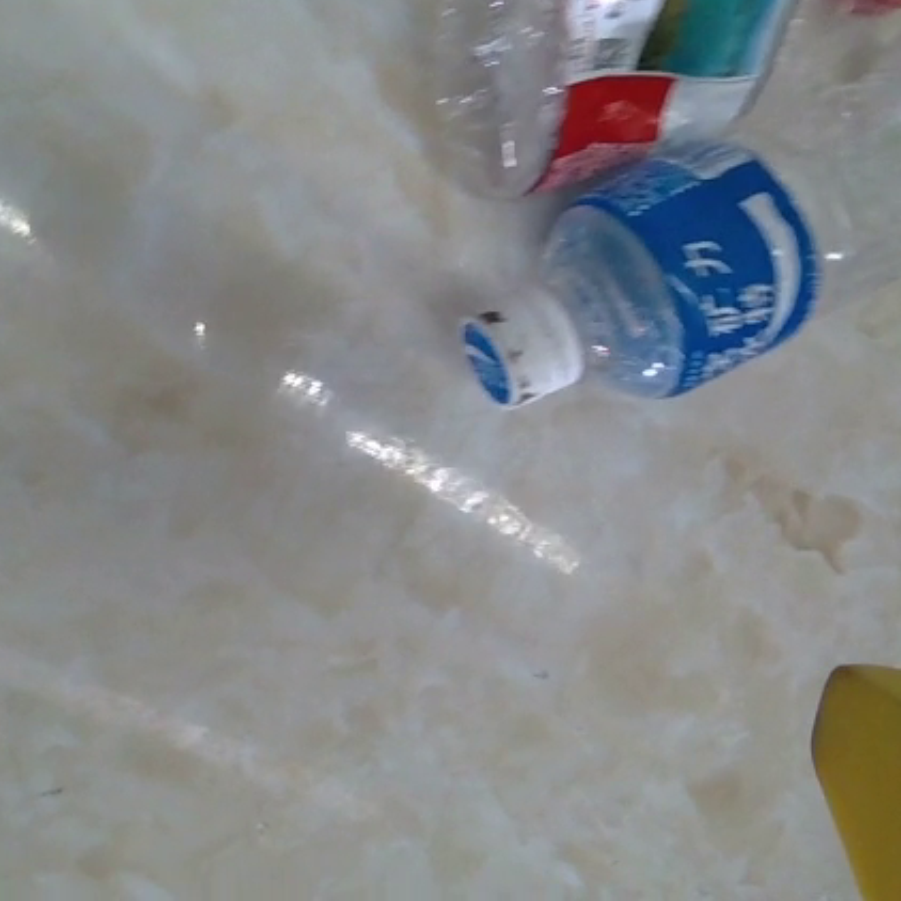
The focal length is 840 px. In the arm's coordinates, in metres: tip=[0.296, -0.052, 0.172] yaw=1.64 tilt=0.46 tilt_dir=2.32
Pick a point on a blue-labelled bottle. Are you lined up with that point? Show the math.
Blue-labelled bottle: pixel (692, 261)
Where the gripper would land: (197, 423)
Gap right in the image ≈ 0.116 m
Gap up in the image ≈ 0.048 m
Image right, in the arm's axes = (cos(yaw), sin(yaw)) = (cos(1.64), sin(1.64)) = (-0.069, 0.998)
Image up, in the arm's axes = (-sin(yaw), cos(yaw)) = (-0.998, -0.069)
Move = gap right · image right + gap up · image up = 0.116 · (-0.069, 0.998) + 0.048 · (-0.998, -0.069) = (-0.056, 0.112) m
Target = tip + move = (0.296, -0.052) + (-0.056, 0.112) = (0.240, 0.060) m
Distance to move = √((-0.056)² + 0.112²) = 0.125 m
Lined up (within 0.02 m)? 0.125 ≥ 0.02, so no
